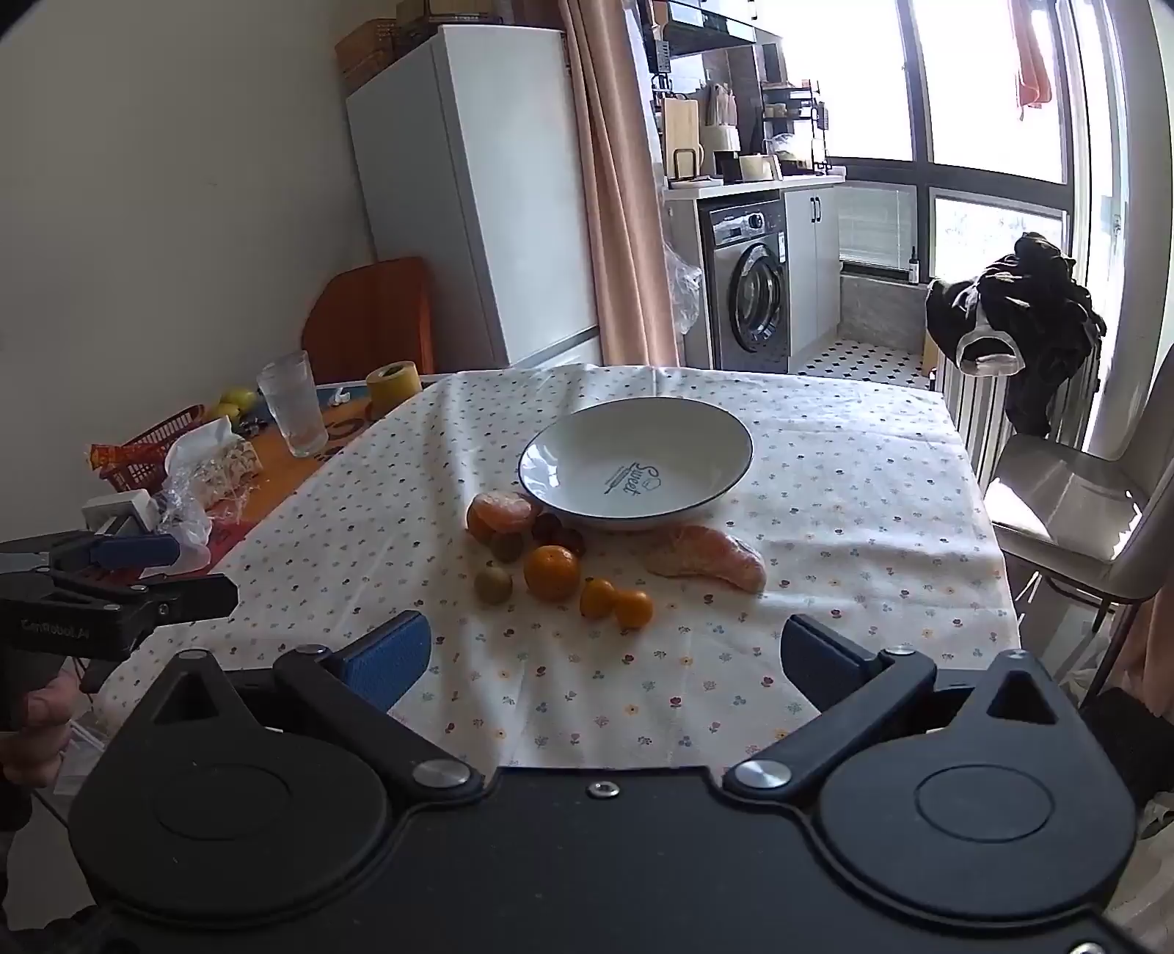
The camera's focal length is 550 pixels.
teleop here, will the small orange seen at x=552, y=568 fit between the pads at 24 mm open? no
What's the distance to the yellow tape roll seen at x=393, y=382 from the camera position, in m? 0.753 m
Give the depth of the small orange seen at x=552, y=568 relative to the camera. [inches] 15.0 in
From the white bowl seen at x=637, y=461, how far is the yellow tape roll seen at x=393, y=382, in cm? 42.8 cm
